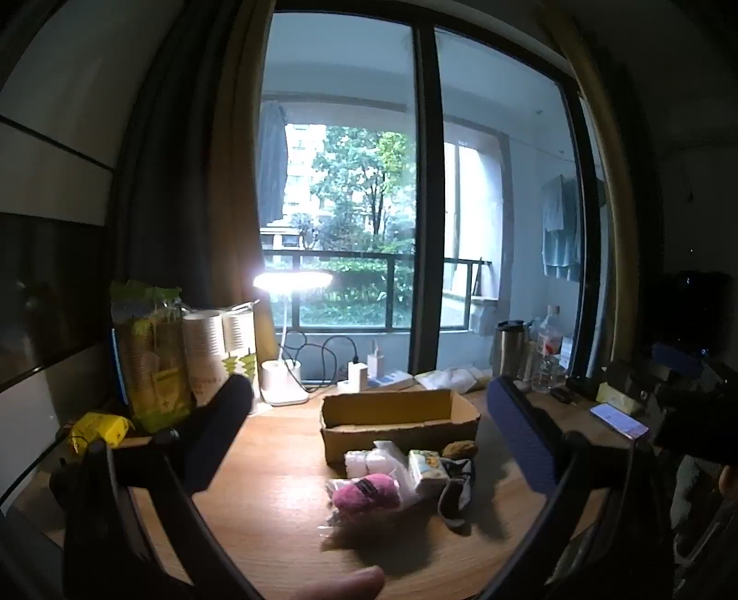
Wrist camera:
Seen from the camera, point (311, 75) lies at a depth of 1.204 metres.
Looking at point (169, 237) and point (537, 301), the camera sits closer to point (169, 237).
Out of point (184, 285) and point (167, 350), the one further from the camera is point (184, 285).
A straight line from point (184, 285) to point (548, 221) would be 2.185 metres long.
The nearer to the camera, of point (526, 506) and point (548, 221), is point (526, 506).
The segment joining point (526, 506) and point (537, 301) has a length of 2.226 metres.
